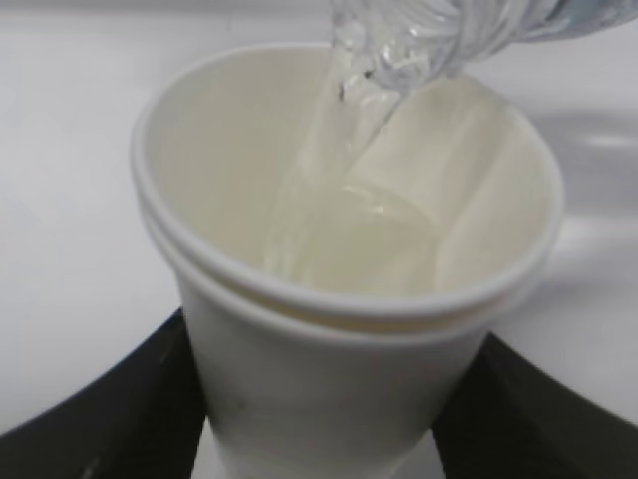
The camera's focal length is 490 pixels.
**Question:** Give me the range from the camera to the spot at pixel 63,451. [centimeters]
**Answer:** 6.1

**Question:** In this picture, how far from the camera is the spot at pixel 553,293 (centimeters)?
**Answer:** 19.6

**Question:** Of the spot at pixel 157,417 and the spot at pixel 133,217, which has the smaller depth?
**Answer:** spot at pixel 157,417

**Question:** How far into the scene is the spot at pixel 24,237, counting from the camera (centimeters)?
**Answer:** 20.0

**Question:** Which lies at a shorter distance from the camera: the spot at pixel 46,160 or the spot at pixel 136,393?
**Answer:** spot at pixel 136,393

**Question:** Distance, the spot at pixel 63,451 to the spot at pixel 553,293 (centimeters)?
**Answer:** 18.4

